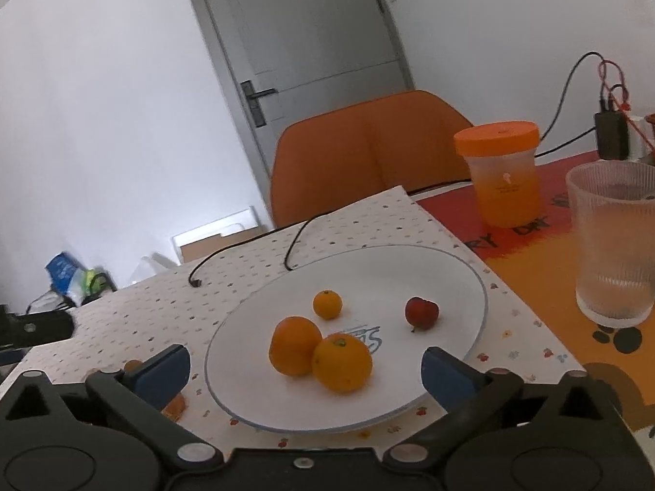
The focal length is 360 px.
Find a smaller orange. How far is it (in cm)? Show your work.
Location: (327, 303)
Endpoints: (312, 305), (342, 305)
Size in the image = 342 - 312 = 30 px
Physical size ~ 2.5 cm
Distance = focal length * physical size / size in the image = 360 * 2.5 / 30 = 30.0 cm
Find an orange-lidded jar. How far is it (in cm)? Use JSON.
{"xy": [499, 152], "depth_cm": 31.9}
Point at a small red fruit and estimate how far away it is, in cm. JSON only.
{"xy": [421, 312], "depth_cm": 24.7}
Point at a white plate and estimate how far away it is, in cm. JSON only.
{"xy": [375, 281], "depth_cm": 31.7}
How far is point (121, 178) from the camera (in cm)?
168.0
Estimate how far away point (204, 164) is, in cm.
168.8
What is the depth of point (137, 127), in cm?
159.1
